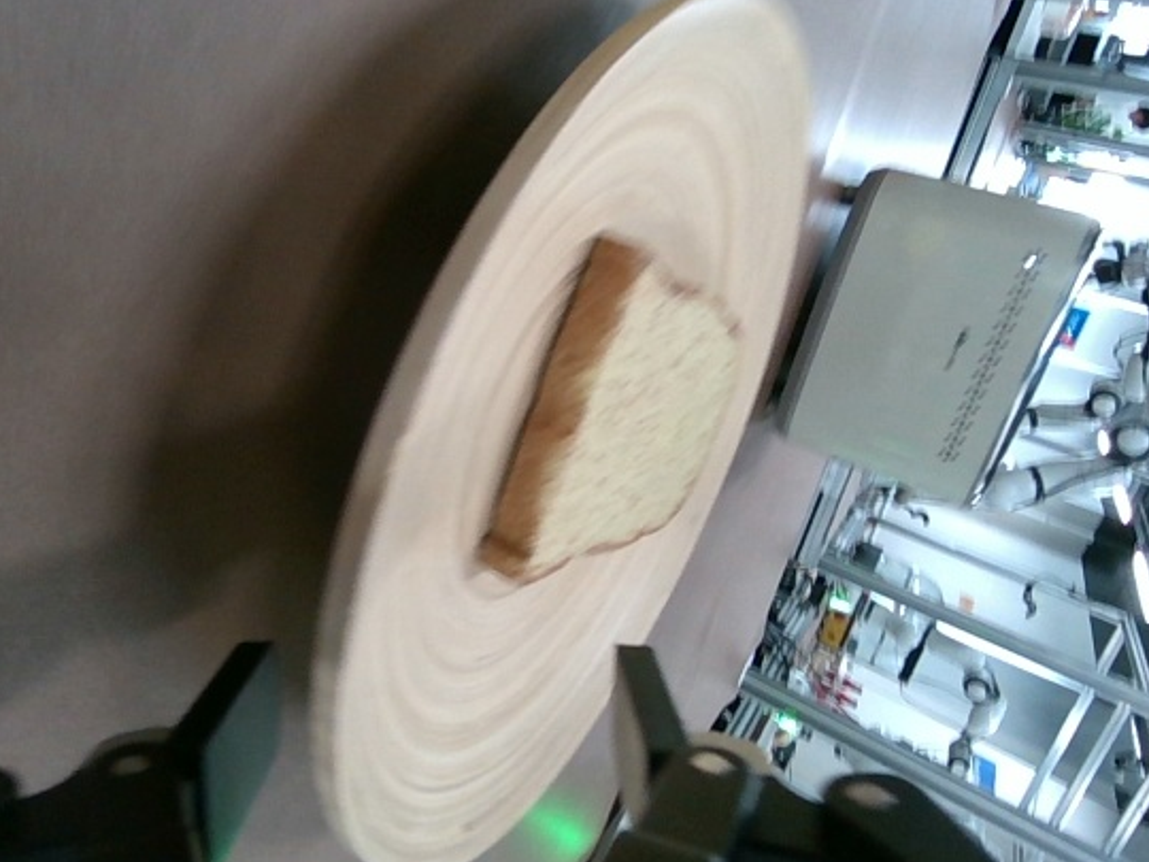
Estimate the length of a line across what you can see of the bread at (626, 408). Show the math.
True size ≈ 10.5 cm
Edge pixels: (565, 563), (675, 285)
Size in the image = √((675 - 565)² + (563 - 285)²) = 299 px
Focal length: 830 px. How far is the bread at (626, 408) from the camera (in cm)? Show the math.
Distance = focal length · true size / size in the image = 830 · 10.5 / 299 = 29.1 cm
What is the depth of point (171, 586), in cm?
18.5
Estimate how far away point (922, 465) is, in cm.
66.9
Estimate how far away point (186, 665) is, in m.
0.199
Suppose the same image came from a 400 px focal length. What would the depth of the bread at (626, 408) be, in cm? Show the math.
Distance = focal length · true size / size in the image = 400 · 10.5 / 299 = 14.0 cm
